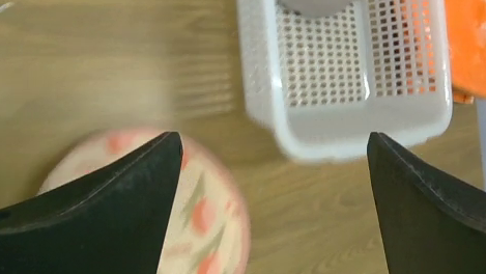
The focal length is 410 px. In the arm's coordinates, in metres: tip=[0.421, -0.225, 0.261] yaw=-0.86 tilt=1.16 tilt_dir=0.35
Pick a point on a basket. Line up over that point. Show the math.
Basket: at (331, 81)
Where the gripper would land: (109, 148)
Gap right in the picture ≈ 0.262 m
Gap up in the picture ≈ 0.086 m
Picture right, in the arm's axes = (cos(yaw), sin(yaw)) = (cos(-0.86), sin(-0.86)) = (0.652, -0.758)
Picture up, in the arm's axes = (-sin(yaw), cos(yaw)) = (0.758, 0.652)
Move = gap right × picture right + gap up × picture up = 0.262 × (0.652, -0.758) + 0.086 × (0.758, 0.652) = (0.236, -0.143) m
Goal = tip + move = (0.421, -0.225) + (0.236, -0.143) = (0.657, -0.368) m
Length of the move = √(0.236² + (-0.143)²) = 0.276 m
Already lined up (within 0.02 m)? 0.276 ≥ 0.02, so no
